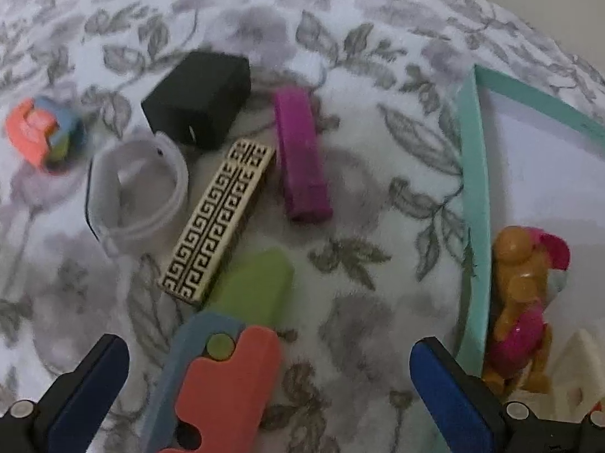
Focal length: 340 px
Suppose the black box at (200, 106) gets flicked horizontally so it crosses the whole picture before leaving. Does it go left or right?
Right.
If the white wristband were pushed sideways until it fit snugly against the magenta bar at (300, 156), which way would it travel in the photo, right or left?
Right.
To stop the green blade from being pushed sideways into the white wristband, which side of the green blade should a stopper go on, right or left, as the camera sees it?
Left.
